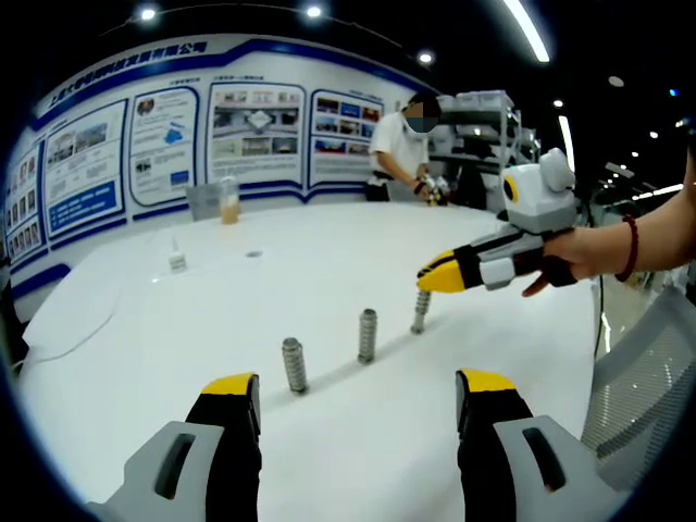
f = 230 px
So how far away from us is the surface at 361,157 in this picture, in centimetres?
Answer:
Depth: 247 centimetres.
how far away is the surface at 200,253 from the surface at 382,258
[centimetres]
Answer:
roughly 43 centimetres
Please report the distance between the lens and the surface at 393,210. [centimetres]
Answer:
The surface at 393,210 sits about 109 centimetres away.
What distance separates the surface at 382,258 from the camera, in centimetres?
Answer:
48 centimetres.
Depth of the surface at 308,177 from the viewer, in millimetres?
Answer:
2220 millimetres.
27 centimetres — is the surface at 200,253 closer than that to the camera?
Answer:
no
